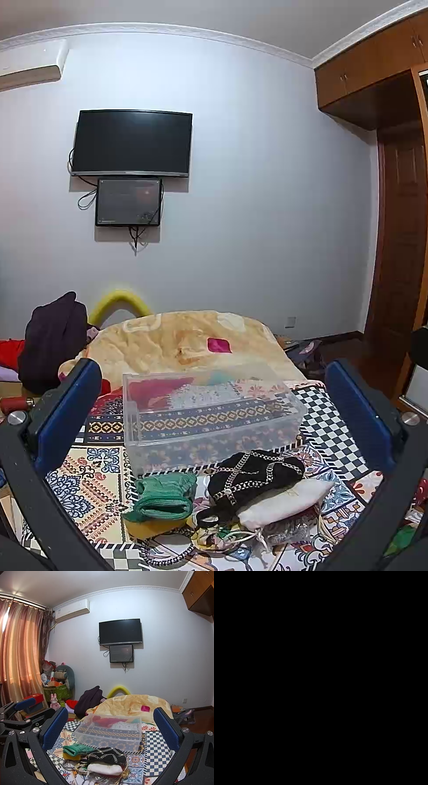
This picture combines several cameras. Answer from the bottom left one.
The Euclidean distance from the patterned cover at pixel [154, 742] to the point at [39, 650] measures 2.4 m.
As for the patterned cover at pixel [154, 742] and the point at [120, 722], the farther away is the point at [120, 722].
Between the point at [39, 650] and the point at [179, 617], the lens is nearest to the point at [179, 617].
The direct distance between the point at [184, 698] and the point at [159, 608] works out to 1.7 m.
